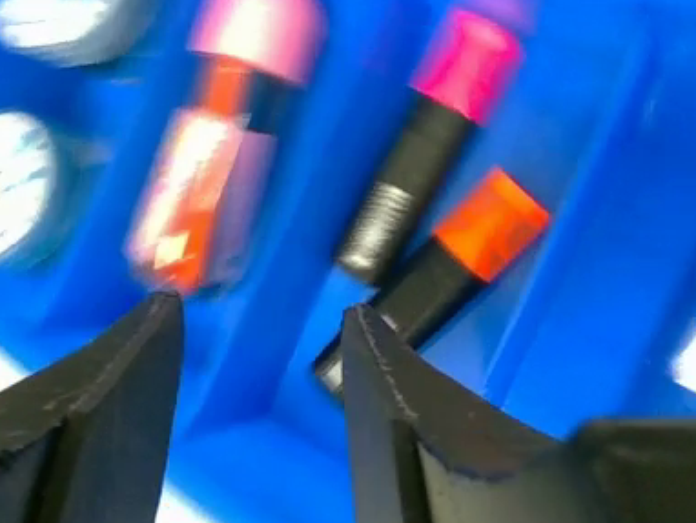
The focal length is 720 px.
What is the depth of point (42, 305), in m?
0.29
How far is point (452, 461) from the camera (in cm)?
6.6
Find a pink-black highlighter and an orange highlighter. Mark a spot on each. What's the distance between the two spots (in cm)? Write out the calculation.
Pink-black highlighter: at (470, 66), depth ≈ 26.8 cm
Orange highlighter: at (498, 219), depth ≈ 26.1 cm
Difference across the image ≈ 5.8 cm
Depth difference = 26.8 − 26.1 = 0.7 cm
Distance = √(difference across the image² + depth difference²) = √(5.8² + 0.7²) = 5.8 cm
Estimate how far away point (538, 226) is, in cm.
26.3
